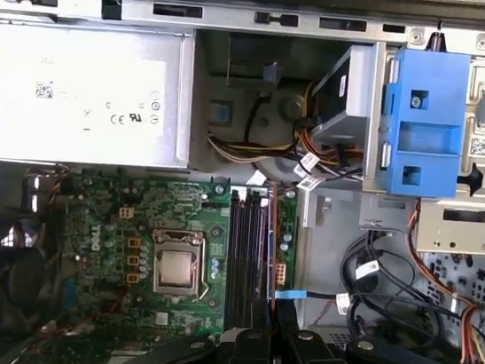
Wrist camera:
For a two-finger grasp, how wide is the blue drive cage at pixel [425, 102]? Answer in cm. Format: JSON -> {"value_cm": 4.2}
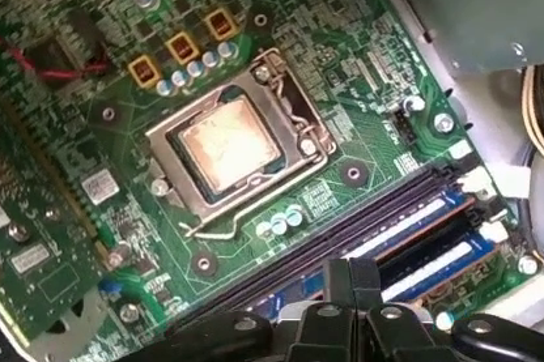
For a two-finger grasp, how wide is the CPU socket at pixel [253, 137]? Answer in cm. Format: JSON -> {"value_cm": 6.7}
